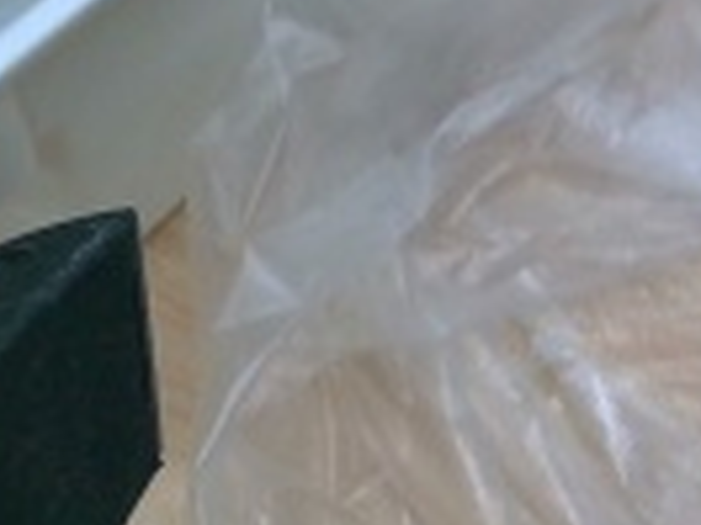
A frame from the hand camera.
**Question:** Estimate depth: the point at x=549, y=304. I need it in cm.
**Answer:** 22.1 cm

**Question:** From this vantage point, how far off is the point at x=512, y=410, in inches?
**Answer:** 8.3 in

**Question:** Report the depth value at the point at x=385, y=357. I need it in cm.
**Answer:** 21.5 cm

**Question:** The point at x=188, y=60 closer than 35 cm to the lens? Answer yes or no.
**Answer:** yes

